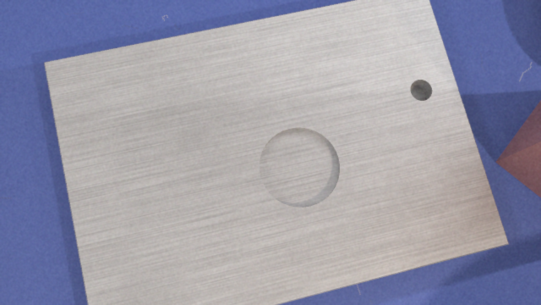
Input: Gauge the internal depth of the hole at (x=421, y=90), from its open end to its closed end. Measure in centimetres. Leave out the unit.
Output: 1.0
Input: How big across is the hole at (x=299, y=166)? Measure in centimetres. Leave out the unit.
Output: 3.7
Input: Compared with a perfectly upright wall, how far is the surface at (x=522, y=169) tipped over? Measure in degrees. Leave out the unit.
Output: 0
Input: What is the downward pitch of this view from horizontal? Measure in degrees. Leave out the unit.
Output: 77
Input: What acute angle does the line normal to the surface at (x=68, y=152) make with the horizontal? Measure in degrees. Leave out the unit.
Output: 90
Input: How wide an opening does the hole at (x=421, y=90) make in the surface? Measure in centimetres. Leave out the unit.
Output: 1.1
